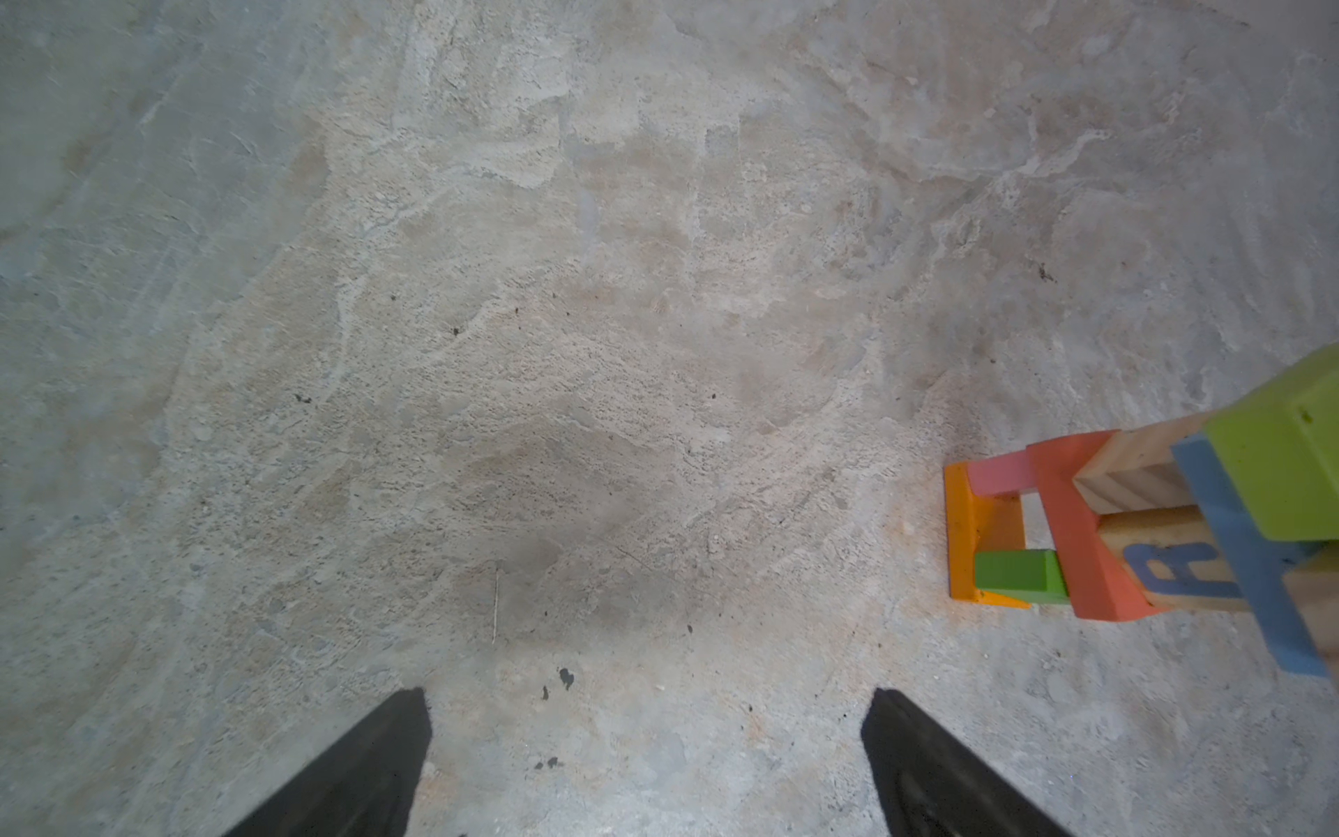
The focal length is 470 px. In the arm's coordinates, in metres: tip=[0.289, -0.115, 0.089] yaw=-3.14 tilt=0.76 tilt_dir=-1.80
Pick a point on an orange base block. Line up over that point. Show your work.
Orange base block: at (964, 536)
Spot straight below the gripper: (593, 654)
Gap right in the picture ~ 0.163 m
Gap up in the picture ~ 0.042 m
Picture right, in the arm's axes = (cos(yaw), sin(yaw)) = (cos(-3.14), sin(-3.14)) = (-1.000, -0.002)
Picture up, in the arm's axes = (-sin(yaw), cos(yaw)) = (0.002, -1.000)
Move = gap right * picture right + gap up * picture up = 0.163 * (-1.000, -0.002) + 0.042 * (0.002, -1.000) = (-0.163, -0.042) m
Target = tip + move = (0.289, -0.115) + (-0.163, -0.042) = (0.126, -0.157) m
Distance to move = sqrt((-0.163)**2 + (-0.042)**2) = 0.168 m
Already lined up (within 0.02 m)? 0.168 >= 0.02, so no
